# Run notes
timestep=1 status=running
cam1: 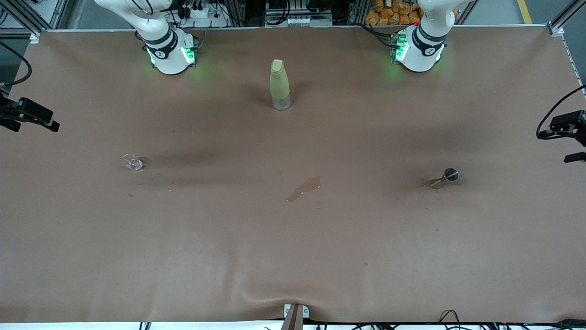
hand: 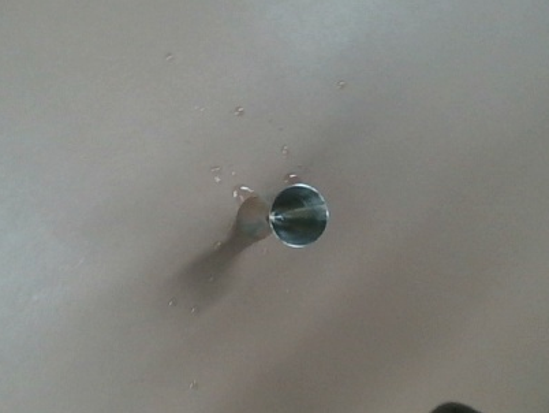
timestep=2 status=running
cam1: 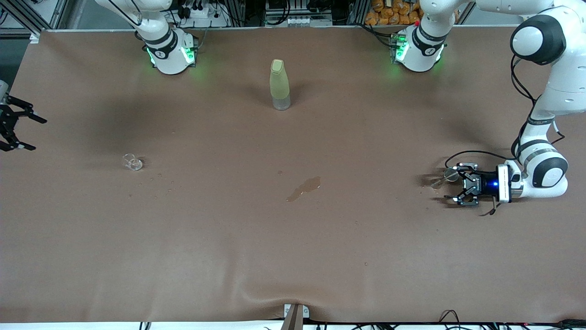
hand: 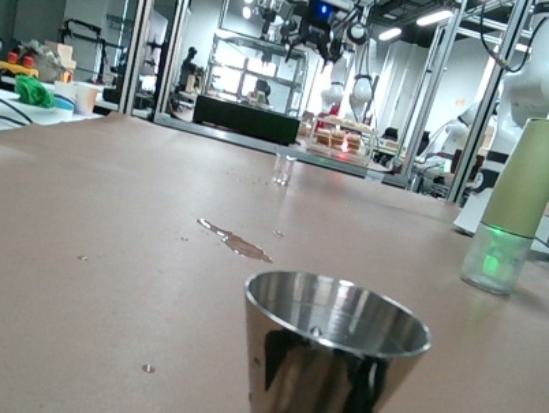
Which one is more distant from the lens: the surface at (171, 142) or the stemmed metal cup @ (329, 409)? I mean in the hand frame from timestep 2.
the surface at (171, 142)
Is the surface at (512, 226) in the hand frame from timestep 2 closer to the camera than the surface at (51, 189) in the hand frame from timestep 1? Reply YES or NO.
NO
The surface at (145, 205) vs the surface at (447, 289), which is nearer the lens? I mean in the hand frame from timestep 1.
the surface at (145, 205)
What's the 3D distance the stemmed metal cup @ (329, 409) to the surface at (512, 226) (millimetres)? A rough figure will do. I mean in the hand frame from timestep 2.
656 mm
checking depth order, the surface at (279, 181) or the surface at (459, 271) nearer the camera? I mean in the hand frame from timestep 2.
the surface at (459, 271)
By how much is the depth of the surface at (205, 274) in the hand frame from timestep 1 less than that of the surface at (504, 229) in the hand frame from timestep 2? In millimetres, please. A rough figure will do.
207 mm
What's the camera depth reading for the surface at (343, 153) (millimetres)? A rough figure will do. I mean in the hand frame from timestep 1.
548 mm
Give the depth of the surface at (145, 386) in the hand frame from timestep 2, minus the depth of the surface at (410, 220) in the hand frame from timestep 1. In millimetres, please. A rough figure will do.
-293 mm
